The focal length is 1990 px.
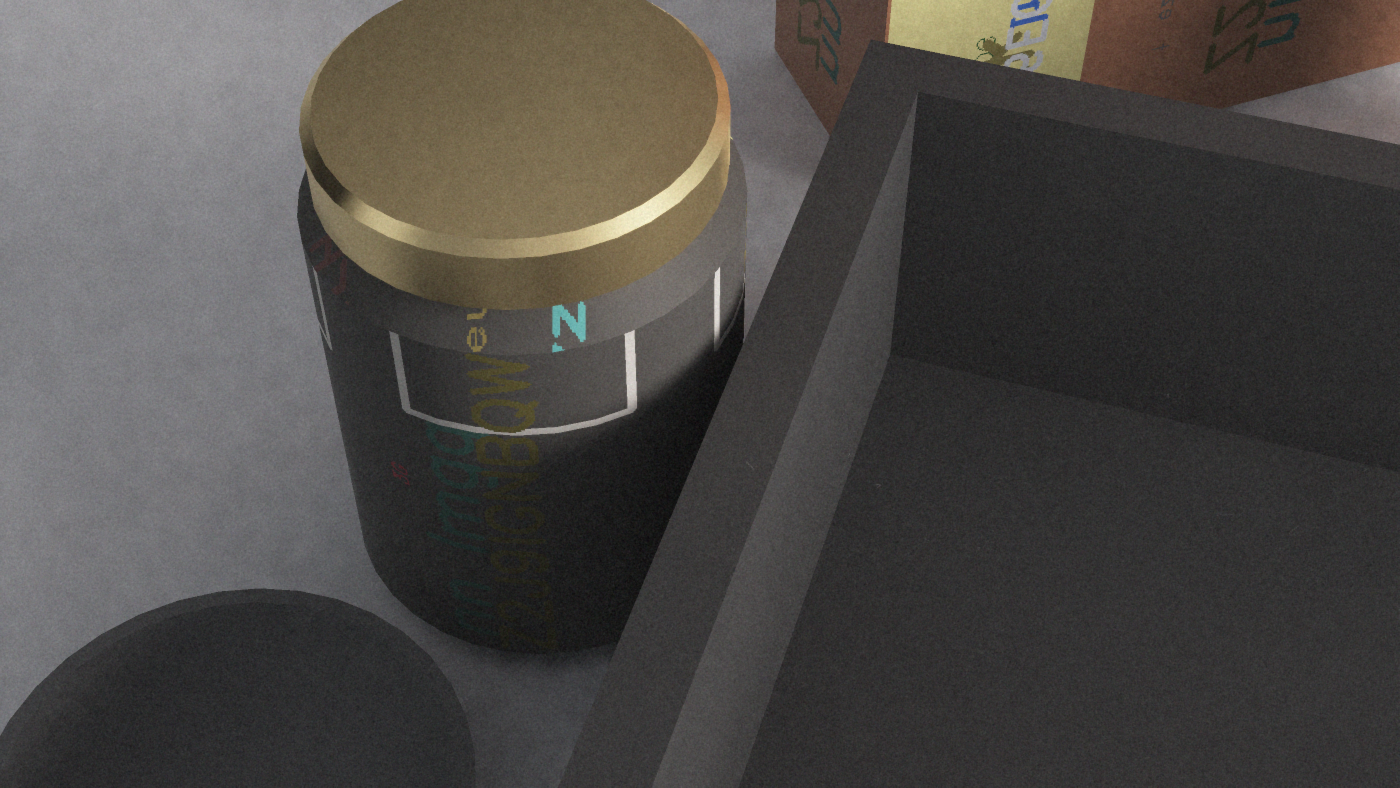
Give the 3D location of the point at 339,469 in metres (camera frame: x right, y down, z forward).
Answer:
(-0.074, 0.015, 0.406)

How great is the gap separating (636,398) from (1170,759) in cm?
12.0

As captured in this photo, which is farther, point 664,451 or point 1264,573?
point 1264,573

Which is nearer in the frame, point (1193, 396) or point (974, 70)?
point (974, 70)

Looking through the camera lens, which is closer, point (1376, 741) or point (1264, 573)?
point (1376, 741)

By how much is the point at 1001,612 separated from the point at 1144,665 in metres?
0.028

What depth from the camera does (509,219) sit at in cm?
29.9

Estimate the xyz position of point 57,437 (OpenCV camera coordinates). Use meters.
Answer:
(-0.133, 0.009, 0.412)

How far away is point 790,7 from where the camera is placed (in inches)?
18.71

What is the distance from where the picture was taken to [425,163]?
12.09 inches

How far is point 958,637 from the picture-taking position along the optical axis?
0.375m

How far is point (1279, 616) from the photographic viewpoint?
1.241 feet

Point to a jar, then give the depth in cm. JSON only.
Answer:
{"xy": [522, 299], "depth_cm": 30.3}

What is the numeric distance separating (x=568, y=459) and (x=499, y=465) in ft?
0.038

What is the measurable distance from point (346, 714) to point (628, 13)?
13.3 cm

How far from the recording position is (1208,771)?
356 millimetres

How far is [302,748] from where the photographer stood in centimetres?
35.6

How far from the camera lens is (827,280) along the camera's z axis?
33.7 centimetres
